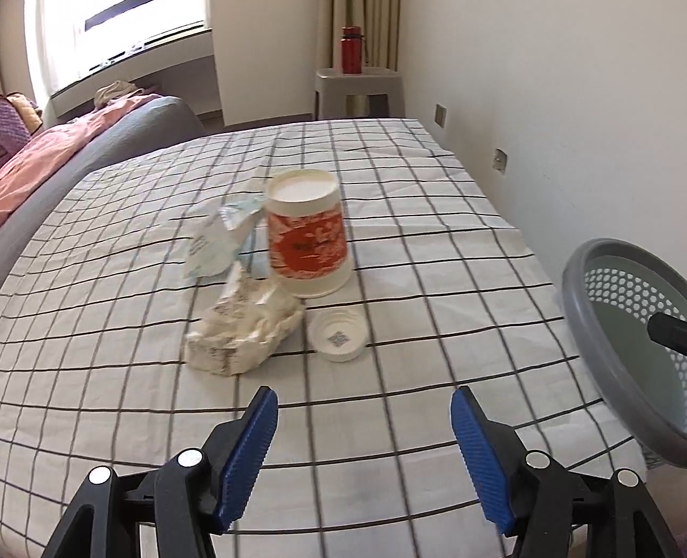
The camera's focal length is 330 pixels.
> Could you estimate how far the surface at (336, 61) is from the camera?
around 1524 mm
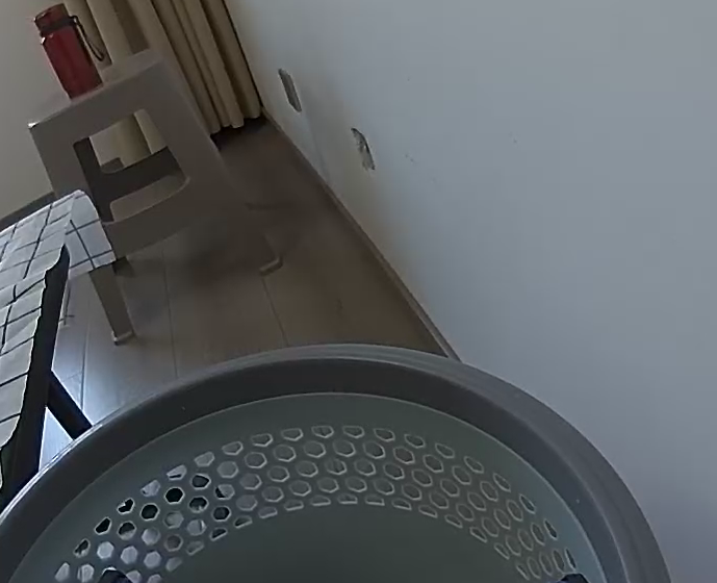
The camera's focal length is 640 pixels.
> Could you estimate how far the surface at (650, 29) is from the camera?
around 255 mm
